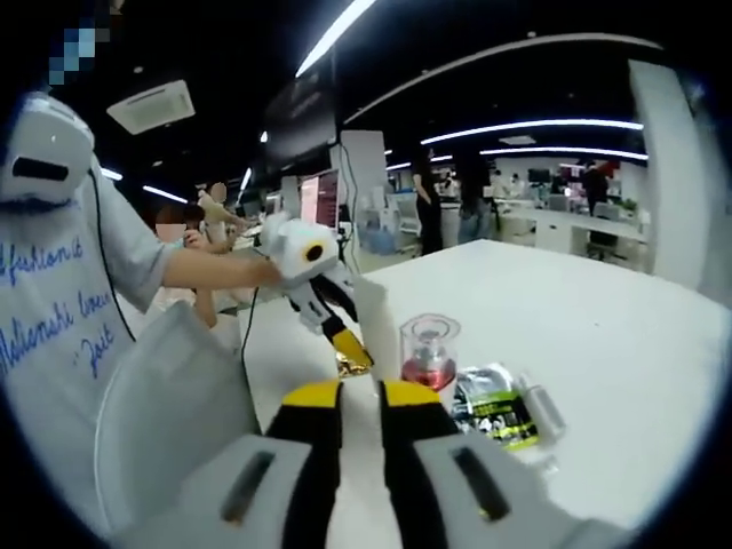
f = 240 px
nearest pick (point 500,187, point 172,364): Point 172,364
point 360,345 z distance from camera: 24.9cm
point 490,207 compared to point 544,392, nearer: Point 544,392
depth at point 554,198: 290.2cm
